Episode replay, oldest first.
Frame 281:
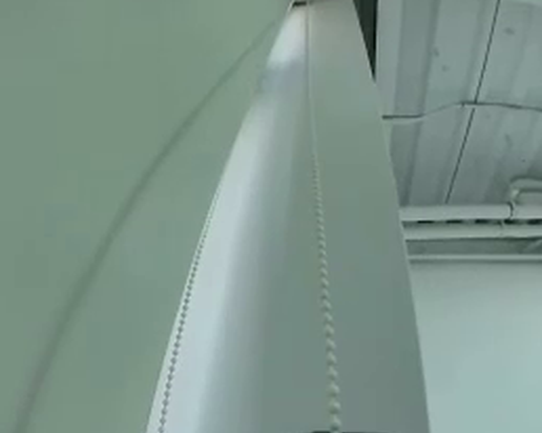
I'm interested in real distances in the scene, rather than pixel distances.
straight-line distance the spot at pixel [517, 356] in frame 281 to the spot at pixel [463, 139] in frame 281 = 1.28m
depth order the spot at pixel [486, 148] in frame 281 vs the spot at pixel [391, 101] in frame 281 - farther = the spot at pixel [486, 148] in frame 281
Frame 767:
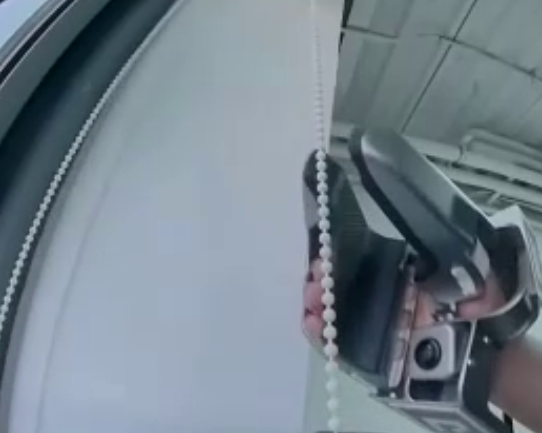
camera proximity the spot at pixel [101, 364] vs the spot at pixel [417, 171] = the spot at pixel [417, 171]
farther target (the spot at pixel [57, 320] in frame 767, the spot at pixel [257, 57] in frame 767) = the spot at pixel [257, 57] in frame 767
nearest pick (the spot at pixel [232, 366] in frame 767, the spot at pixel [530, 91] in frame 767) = the spot at pixel [232, 366] in frame 767
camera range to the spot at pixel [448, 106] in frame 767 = 1.74m
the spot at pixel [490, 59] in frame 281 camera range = 1.27m
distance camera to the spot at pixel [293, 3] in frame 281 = 0.99m
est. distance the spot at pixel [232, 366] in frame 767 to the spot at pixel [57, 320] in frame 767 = 0.14m
